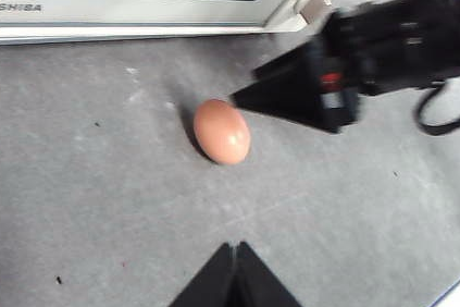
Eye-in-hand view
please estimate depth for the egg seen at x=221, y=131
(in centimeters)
Maybe 40.4cm.

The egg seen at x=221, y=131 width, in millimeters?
About 43mm.

